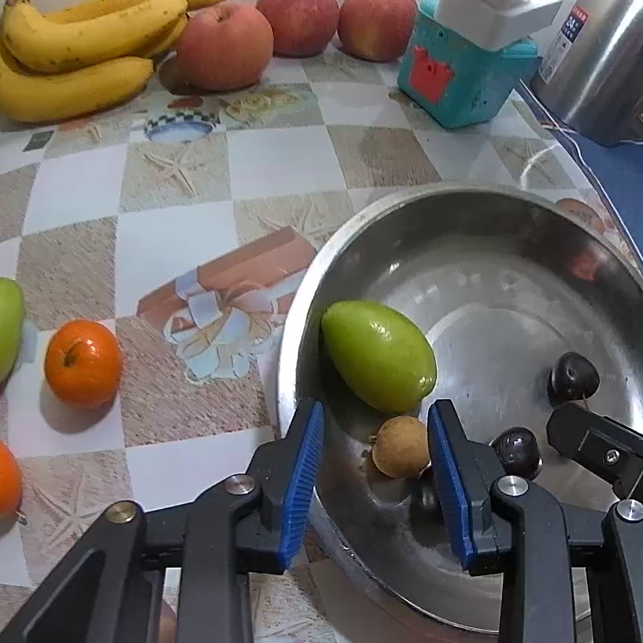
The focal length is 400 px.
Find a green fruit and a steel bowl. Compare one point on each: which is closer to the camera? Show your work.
Green fruit: pixel (384, 358), depth ≈ 15.2 cm
Steel bowl: pixel (503, 284), depth ≈ 22.6 cm
Comparison: 15.2 < 22.6
Closer: green fruit
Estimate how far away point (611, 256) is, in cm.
22.0
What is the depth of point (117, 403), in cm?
14.8
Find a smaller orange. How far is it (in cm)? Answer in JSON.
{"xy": [83, 355], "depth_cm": 12.7}
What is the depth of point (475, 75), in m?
0.24
